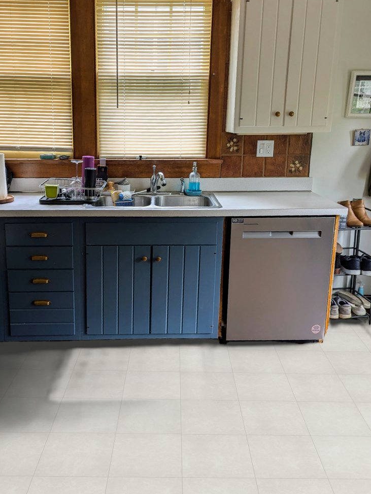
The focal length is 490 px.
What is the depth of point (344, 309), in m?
3.51
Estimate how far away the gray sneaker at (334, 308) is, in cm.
349.8
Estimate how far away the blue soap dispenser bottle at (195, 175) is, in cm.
342.4
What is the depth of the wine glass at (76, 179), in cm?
340.3
